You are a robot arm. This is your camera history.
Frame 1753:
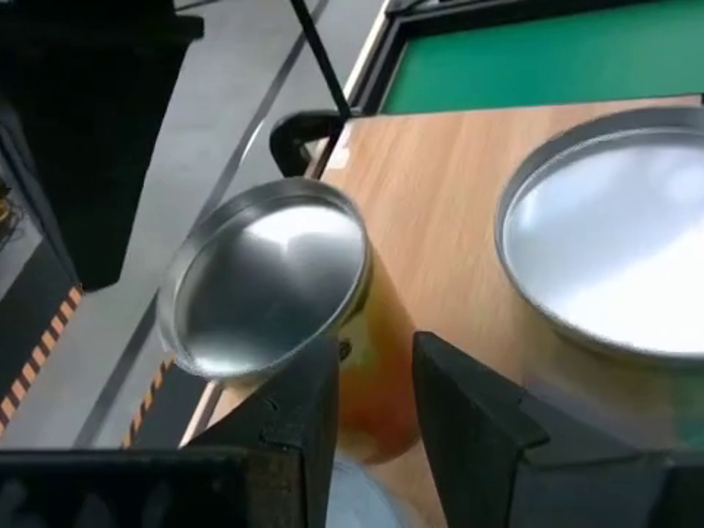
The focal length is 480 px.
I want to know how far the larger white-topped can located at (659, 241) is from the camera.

94 millimeters

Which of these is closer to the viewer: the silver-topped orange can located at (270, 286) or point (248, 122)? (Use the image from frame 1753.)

the silver-topped orange can located at (270, 286)

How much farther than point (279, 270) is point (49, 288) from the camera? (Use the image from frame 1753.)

1737 millimeters

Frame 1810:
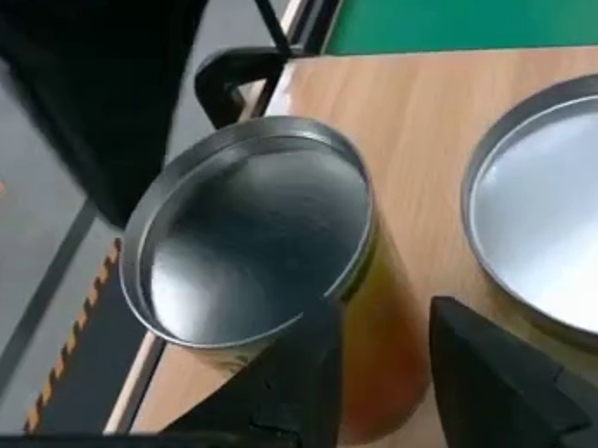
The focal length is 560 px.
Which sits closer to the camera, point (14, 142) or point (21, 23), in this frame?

point (21, 23)

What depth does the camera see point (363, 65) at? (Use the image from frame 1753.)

389 millimeters

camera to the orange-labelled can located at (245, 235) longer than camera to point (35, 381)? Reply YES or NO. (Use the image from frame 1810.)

NO

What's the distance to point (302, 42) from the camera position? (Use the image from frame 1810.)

357 millimeters

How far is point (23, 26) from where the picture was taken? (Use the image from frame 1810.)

118 millimeters

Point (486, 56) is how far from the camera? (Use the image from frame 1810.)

264 millimeters

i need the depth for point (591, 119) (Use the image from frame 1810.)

112 millimeters

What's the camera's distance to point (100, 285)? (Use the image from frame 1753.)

136 millimeters

